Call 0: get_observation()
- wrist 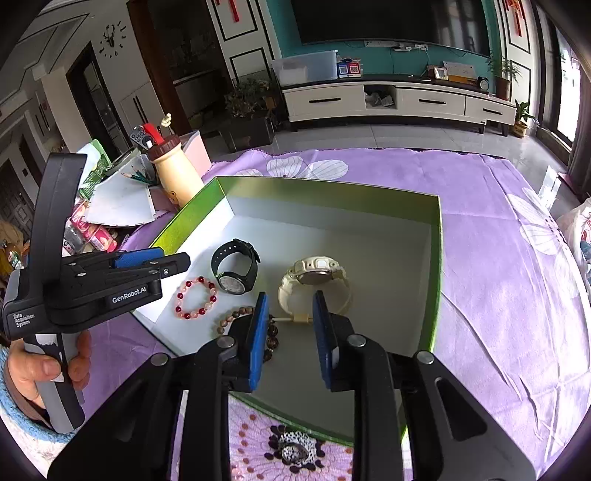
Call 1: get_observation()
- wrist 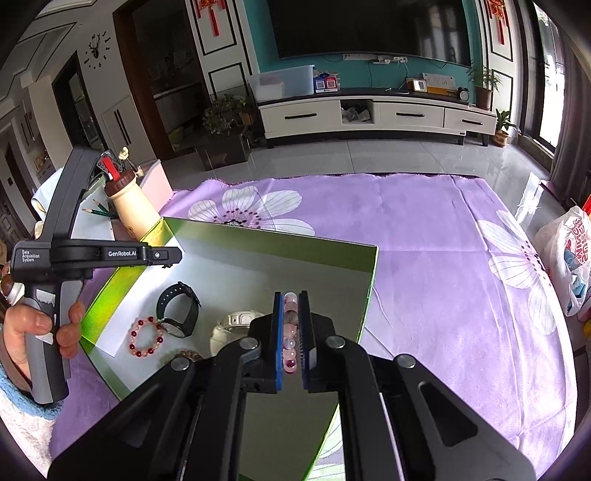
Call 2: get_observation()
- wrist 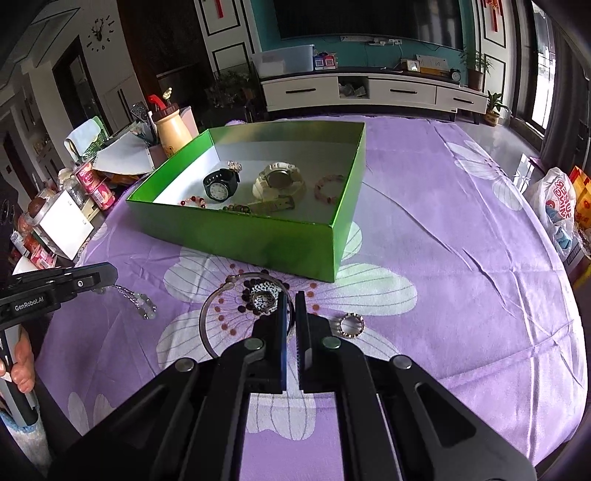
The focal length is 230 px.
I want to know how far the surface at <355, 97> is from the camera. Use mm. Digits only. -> 1530
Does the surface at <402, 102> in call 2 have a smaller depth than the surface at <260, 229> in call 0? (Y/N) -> N
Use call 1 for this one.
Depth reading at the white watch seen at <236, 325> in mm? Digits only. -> 188
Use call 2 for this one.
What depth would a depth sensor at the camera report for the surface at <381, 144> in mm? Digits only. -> 369
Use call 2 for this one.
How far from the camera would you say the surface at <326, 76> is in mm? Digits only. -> 1406
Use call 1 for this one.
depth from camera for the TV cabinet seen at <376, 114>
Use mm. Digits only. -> 1418
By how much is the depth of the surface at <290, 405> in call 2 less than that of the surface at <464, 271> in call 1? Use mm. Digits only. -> 80
